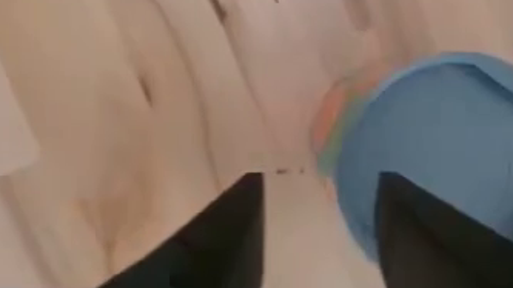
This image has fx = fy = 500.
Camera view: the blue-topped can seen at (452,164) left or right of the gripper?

Right

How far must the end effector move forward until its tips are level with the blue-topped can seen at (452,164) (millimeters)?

27 millimeters

